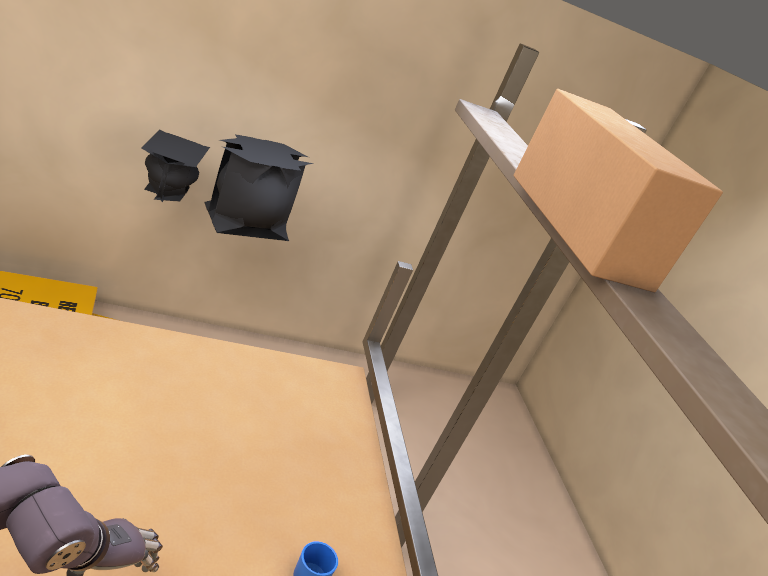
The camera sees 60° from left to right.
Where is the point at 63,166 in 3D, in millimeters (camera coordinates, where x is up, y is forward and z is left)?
(443, 2427, 1169)

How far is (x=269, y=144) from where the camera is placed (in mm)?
2188

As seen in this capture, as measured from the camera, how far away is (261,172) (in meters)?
2.046

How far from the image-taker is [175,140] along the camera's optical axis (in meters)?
2.215

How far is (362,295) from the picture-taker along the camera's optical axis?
2.951 metres

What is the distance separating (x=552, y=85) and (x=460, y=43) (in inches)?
16.20

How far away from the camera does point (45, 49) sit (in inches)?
86.82

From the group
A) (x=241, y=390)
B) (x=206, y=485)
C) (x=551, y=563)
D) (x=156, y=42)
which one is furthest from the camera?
(x=551, y=563)

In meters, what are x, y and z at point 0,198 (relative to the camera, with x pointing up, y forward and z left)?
(0.330, 2.454, 1.415)

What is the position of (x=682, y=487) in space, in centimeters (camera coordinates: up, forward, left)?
(-68.5, 228.3, -102.4)

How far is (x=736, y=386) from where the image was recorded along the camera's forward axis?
1042 mm

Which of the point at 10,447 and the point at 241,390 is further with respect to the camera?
the point at 241,390

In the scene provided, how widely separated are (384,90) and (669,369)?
5.658 ft

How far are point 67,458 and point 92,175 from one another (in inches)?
59.76

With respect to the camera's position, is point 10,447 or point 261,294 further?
point 261,294

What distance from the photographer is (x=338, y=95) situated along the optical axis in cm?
244.5

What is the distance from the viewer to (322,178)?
2615 mm

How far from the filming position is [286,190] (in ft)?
6.922

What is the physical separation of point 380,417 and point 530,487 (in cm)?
139.6

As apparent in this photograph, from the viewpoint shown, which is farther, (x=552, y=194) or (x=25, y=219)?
(x=25, y=219)

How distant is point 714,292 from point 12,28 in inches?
99.34

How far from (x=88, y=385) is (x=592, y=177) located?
3.629 feet

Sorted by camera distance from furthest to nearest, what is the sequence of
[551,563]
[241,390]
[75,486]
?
1. [551,563]
2. [241,390]
3. [75,486]
